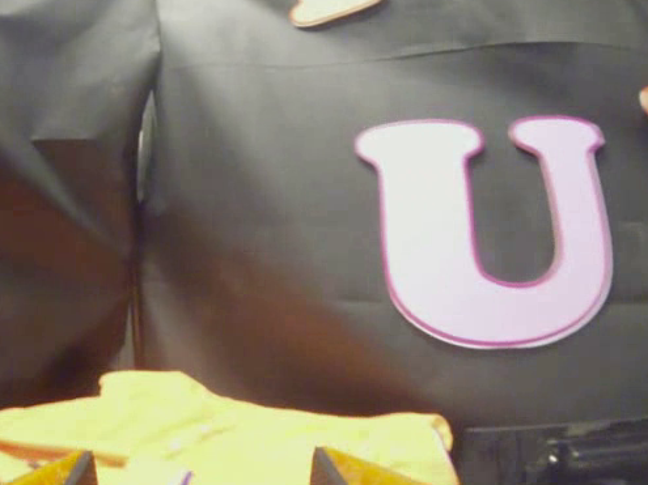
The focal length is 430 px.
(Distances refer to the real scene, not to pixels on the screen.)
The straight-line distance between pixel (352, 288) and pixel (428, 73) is 35 cm.
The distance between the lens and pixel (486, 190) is 50 cm.
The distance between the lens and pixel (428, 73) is 55 cm.
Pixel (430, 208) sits 52 cm from the camera.
